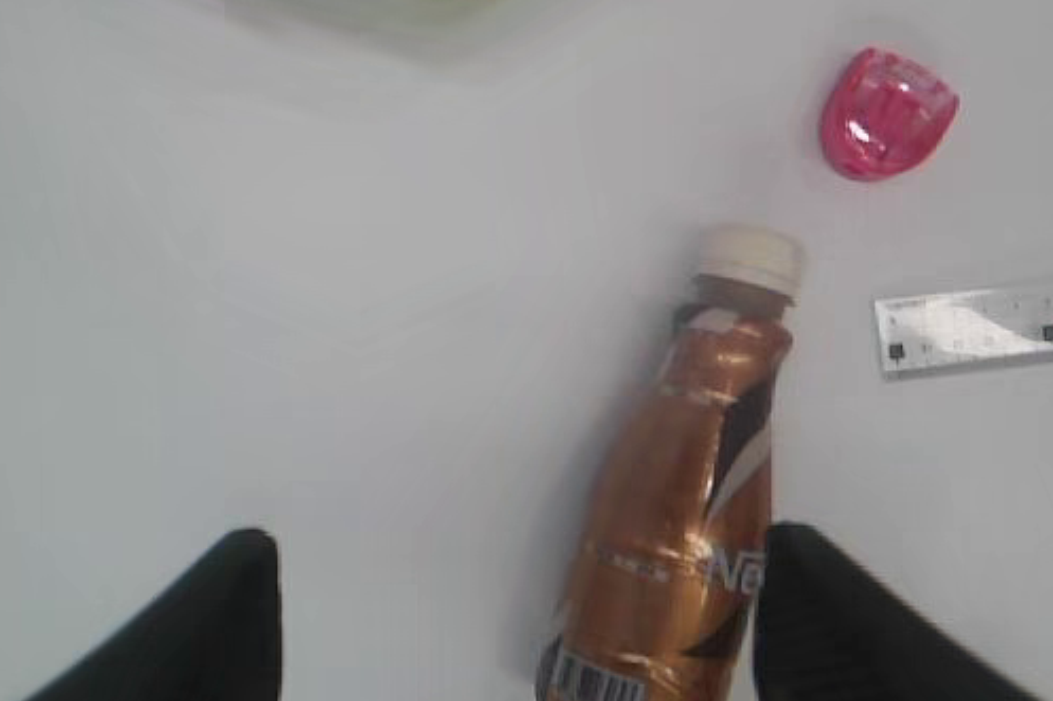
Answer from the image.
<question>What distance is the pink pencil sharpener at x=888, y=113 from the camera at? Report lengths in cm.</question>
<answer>The depth is 34.0 centimeters.</answer>
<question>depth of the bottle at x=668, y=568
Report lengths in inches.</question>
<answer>Around 11.9 inches.</answer>
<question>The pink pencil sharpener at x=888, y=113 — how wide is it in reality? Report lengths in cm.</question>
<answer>3.7 centimeters wide.</answer>
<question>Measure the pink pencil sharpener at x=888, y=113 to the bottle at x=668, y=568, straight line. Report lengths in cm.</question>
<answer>They're about 16.4 centimeters apart.</answer>
